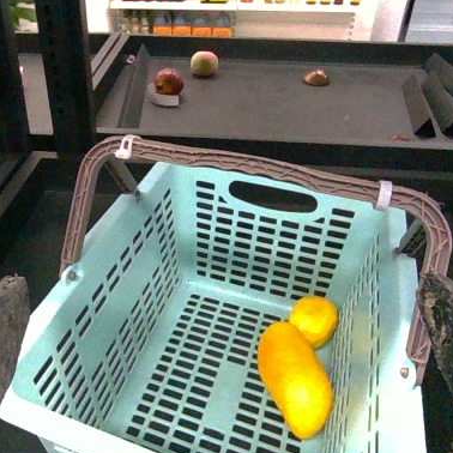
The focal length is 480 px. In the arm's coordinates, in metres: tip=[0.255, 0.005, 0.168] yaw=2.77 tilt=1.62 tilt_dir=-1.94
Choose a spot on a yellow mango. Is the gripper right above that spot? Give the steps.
Yellow mango: at (294, 379)
Spot straight below the gripper: below the picture
Offset right in the picture ≈ 0.129 m
Offset up in the picture ≈ 0.268 m
Picture right, in the arm's axes = (cos(yaw), sin(yaw)) = (cos(2.77), sin(2.77)) = (-0.932, 0.363)
Picture up, in the arm's axes = (-sin(yaw), cos(yaw)) = (-0.363, -0.932)
Move = offset right × picture right + offset up × picture up = 0.129 × (-0.932, 0.363) + 0.268 × (-0.363, -0.932) = (-0.218, -0.203) m
Target = tip + move = (0.255, 0.005) + (-0.218, -0.203) = (0.037, -0.198) m
Length of the move = √((-0.218)² + (-0.203)²) = 0.298 m
Lined up (within 0.02 m)? 0.298 ≥ 0.02, so no
